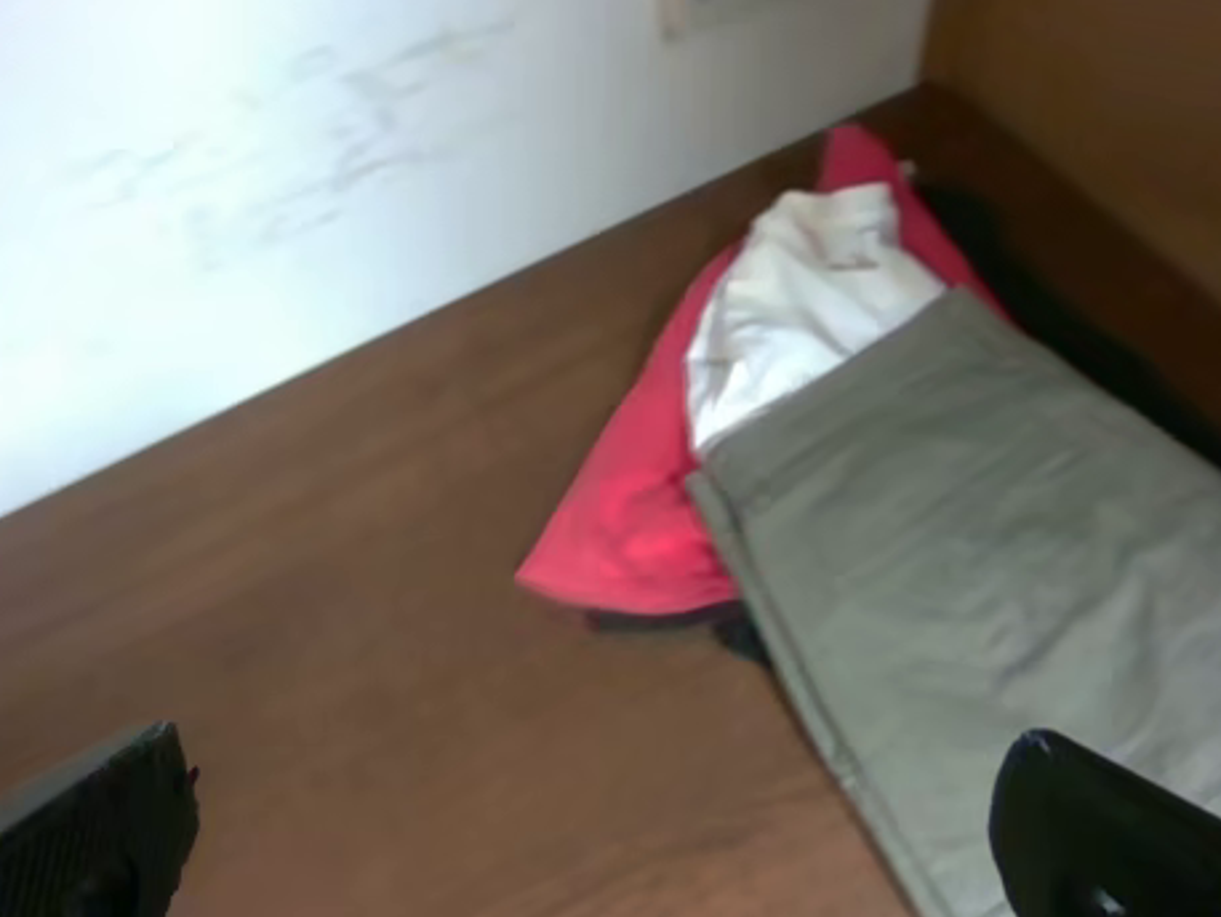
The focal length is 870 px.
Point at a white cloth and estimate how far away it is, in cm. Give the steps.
Location: (822, 289)
Opposite edges: (686, 357), (897, 226)
Span in pixels = √((897 - 686)² + (357 - 226)²) = 248 px
Actual span ≈ 15.3 cm
Depth = focal length · actual span / span in pixels = 870 · 15.3 / 248 = 53.7 cm
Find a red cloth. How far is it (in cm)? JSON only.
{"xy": [627, 555], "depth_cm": 50.9}
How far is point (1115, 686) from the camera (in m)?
0.413
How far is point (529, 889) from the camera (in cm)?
43.6
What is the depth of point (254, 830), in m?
0.473
